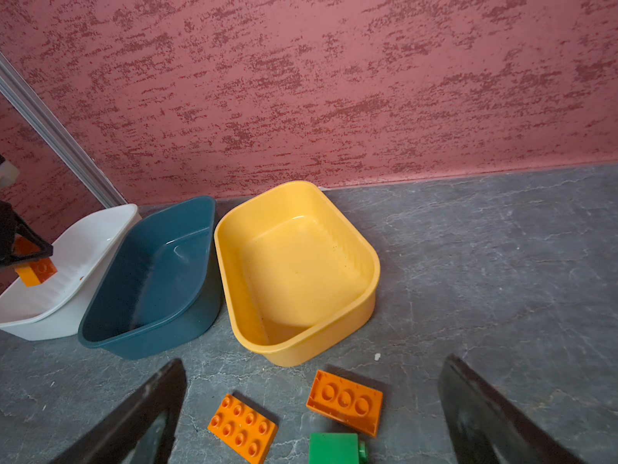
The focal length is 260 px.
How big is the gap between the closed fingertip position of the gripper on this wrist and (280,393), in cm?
20.7

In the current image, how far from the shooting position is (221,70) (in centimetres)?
41.7

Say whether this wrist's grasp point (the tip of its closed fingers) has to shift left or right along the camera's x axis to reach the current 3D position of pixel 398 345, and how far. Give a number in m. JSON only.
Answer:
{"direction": "right", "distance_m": 0.093}

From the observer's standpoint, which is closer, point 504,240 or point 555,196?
point 504,240

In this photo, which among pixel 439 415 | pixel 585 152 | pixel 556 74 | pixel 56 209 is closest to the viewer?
pixel 439 415

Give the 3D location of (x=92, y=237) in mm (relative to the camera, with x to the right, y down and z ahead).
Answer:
(-457, 10, 551)

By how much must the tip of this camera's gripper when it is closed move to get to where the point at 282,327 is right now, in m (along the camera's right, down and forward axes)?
(-0.030, 0.059, 0.219)

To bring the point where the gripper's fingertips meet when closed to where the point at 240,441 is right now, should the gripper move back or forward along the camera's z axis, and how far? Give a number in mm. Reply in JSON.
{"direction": "forward", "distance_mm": 147}

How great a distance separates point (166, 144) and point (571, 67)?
671 mm

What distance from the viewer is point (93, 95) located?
1.666ft

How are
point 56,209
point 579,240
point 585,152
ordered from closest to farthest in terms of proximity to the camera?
point 579,240 < point 585,152 < point 56,209

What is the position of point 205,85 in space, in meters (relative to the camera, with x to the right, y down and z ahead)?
(-0.177, -0.235, 0.441)

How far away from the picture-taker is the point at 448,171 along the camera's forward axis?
450mm

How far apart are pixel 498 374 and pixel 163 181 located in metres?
0.693

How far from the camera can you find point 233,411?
25.9 centimetres

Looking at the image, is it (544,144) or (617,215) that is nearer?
(617,215)

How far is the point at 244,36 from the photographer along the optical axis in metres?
0.376

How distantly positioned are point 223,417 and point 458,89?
476 millimetres

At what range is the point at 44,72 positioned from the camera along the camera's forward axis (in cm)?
49.9

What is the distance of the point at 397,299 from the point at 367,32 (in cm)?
32.5

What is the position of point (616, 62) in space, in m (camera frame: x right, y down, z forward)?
(0.372, -0.191, 0.309)

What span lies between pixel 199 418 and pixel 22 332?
0.318m

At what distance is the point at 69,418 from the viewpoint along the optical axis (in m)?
0.313

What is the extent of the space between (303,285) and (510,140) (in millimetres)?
374

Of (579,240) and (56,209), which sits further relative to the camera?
(56,209)

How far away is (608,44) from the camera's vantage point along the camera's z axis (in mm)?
301

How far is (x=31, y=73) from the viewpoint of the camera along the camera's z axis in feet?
1.662
